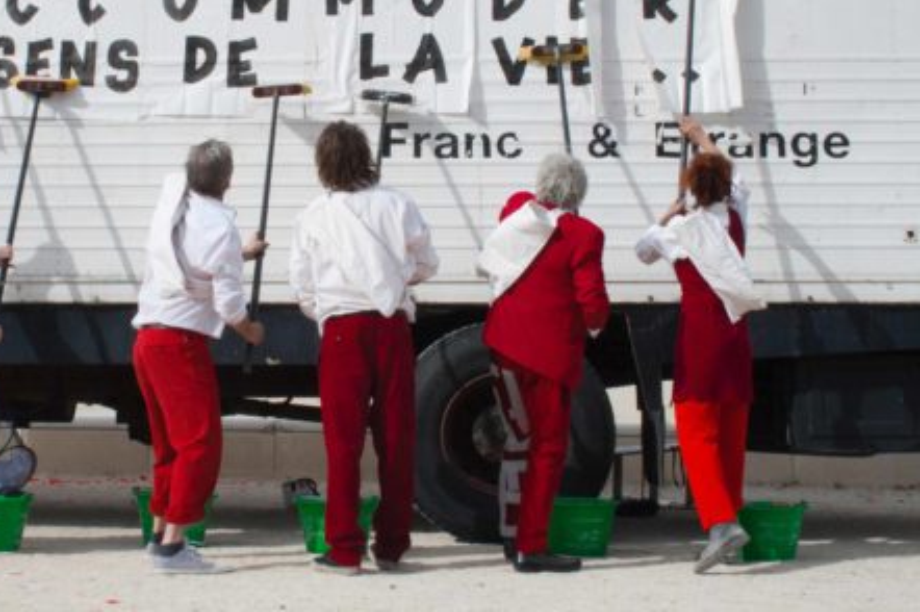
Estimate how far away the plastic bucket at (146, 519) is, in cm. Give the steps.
Endpoints: (132, 499), (212, 499)
True size ≈ 33.8 cm
Size in pixels = 212 − 132 = 80 px
Focal length ≈ 1600 px
Distance from the camera = focal length × true size / size in pixels = 1600 × 33.8 / 80 = 676.0 cm
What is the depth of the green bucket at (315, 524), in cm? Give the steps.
Endpoints: (294, 506), (377, 506)
True size ≈ 32.7 cm
Size in pixels = 377 − 294 = 83 px
Distance from the camera = focal length × true size / size in pixels = 1600 × 32.7 / 83 = 630.4 cm
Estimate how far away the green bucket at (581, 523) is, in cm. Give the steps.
Endpoints: (549, 526), (613, 526)
True size ≈ 26.1 cm
Size in pixels = 613 − 549 = 64 px
Distance from the camera = focal length × true size / size in pixels = 1600 × 26.1 / 64 = 652.5 cm
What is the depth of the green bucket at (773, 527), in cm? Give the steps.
Endpoints: (739, 520), (804, 520)
True size ≈ 25.7 cm
Size in pixels = 804 − 739 = 65 px
Distance from the camera = focal length × true size / size in pixels = 1600 × 25.7 / 65 = 632.6 cm
